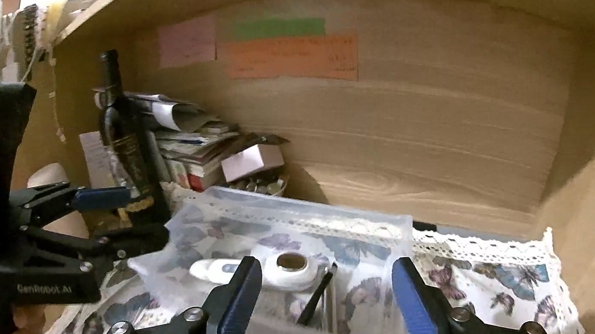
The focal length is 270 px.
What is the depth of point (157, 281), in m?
0.196
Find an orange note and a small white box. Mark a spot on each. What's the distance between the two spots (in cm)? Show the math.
Orange note: pixel (291, 55), depth ≈ 34.4 cm
Small white box: pixel (251, 161), depth ≈ 36.7 cm
Gap across the image ≈ 16.5 cm
Depth gap = 36.7 - 34.4 = 2.3 cm
Straight-line distance = √(gap across the image² + depth gap²) = √(16.5² + 2.3²) = 16.7 cm
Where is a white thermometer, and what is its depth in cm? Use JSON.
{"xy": [268, 269], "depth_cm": 26.7}
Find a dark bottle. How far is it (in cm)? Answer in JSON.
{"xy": [126, 145], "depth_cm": 28.7}
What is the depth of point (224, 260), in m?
0.290
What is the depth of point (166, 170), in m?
0.359
